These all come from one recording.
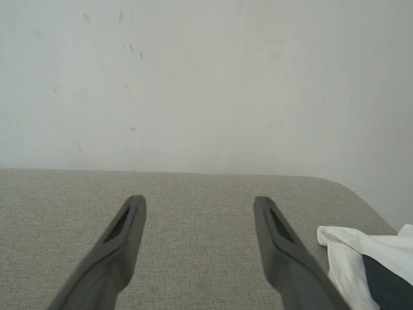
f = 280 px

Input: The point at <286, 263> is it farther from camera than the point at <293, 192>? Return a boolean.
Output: False
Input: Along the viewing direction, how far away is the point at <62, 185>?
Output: The point at <62, 185> sits about 43.9 centimetres away.
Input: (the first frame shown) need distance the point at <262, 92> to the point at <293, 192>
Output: About 22.7 centimetres.
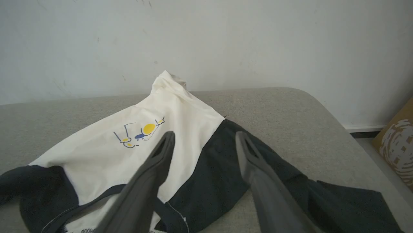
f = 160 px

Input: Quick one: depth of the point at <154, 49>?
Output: 47.9 centimetres or so.
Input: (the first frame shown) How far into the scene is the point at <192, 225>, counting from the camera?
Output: Close to 36.1 centimetres.
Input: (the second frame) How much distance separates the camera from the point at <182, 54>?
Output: About 49.0 centimetres.
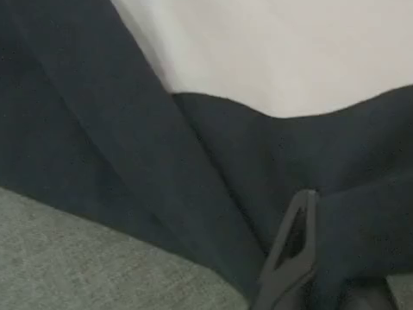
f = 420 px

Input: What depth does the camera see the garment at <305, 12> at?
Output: Estimated at 19.1 centimetres.
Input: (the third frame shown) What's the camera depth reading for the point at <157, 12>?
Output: 20.7 centimetres from the camera.
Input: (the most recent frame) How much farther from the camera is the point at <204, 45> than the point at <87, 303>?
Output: 3.4 centimetres, approximately.
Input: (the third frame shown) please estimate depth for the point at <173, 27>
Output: 20.1 centimetres from the camera.
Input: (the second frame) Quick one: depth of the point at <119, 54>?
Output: About 49.0 centimetres from the camera.
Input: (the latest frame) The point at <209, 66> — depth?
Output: Its depth is about 18.6 centimetres.
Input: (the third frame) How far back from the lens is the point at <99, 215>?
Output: About 16.7 centimetres from the camera.
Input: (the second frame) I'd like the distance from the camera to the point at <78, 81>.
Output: Maybe 55.5 centimetres.
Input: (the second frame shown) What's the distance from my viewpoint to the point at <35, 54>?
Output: Close to 49.2 centimetres.
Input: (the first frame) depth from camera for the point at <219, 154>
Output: That's 66.0 centimetres.
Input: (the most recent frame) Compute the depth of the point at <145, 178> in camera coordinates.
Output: Depth: 16.1 centimetres.
